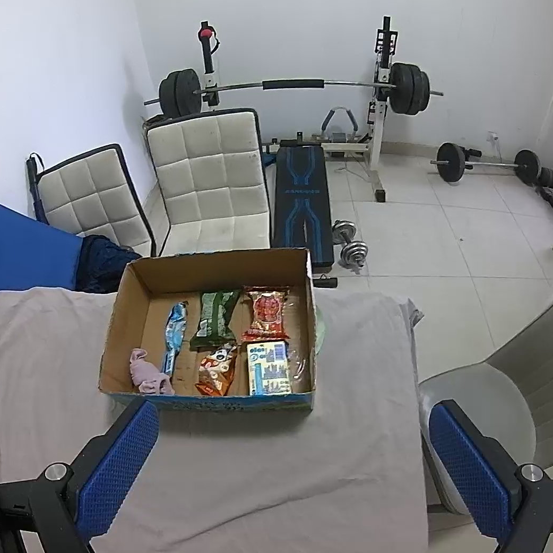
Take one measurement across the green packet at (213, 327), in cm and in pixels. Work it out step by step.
Real size ~ 10.2 cm
Endpoints: (211, 347), (218, 291)
Size in pixels = sqrt((218 - 211)**2 + (347 - 291)**2) = 56 px
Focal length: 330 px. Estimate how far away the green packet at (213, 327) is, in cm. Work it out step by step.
Depth = focal length * real size / size in pixels = 330 * 10.2 / 56 = 60.1 cm
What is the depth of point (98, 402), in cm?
51.9
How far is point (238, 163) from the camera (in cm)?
104.9
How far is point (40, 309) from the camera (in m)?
0.630
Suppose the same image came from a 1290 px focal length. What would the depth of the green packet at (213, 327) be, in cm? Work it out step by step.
Depth = focal length * real size / size in pixels = 1290 * 10.2 / 56 = 235.0 cm
